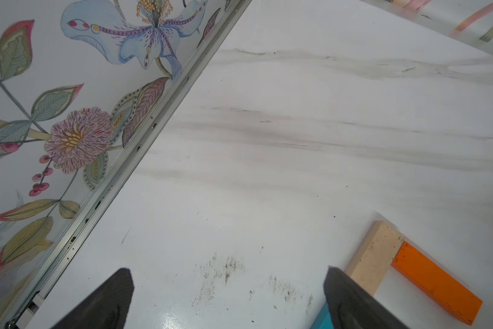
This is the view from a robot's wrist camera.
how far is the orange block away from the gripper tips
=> About 0.268 m.
